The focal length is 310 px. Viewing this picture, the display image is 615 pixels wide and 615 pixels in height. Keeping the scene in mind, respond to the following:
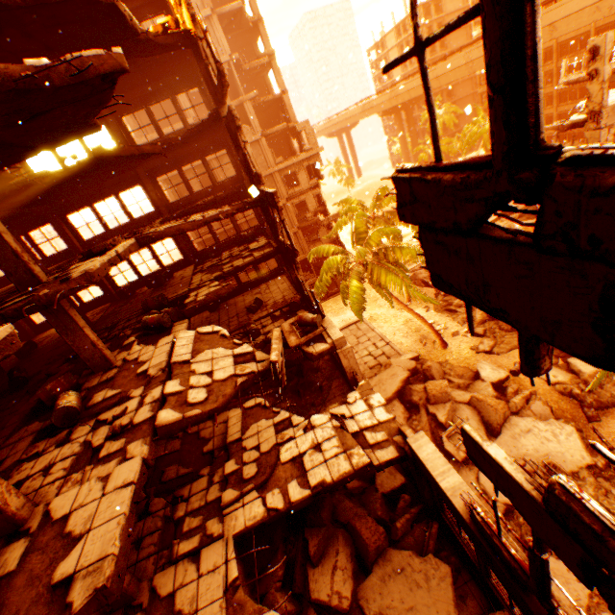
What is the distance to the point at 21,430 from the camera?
8.15m

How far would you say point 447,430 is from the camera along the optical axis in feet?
49.5

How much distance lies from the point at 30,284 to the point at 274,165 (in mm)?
25943

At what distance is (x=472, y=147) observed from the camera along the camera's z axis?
75.3m

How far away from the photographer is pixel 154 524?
7.96 m

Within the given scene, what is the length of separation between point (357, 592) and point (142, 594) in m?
4.73

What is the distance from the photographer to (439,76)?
4722 centimetres

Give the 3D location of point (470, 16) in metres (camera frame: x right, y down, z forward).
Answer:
(0.84, -1.51, 1.59)

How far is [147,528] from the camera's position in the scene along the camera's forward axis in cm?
794

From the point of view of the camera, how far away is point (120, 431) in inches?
255

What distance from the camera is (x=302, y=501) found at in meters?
7.22

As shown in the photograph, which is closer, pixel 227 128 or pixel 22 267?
pixel 22 267

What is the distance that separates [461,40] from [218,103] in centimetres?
8148

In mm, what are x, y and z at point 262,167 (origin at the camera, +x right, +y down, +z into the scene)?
(-4375, -13690, 30109)

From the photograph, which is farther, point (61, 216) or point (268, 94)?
point (268, 94)

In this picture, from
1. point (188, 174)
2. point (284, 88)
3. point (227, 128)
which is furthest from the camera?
point (284, 88)

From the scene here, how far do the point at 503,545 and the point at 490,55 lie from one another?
6303mm

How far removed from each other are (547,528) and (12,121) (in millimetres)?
9372

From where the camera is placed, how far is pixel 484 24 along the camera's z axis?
147 cm

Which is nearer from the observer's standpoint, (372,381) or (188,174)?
(372,381)

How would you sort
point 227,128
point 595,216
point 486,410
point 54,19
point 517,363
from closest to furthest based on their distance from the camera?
point 595,216
point 54,19
point 227,128
point 486,410
point 517,363

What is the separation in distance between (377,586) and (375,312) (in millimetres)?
24502

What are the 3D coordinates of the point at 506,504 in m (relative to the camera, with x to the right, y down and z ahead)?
(8.22, 8.14, 12.67)
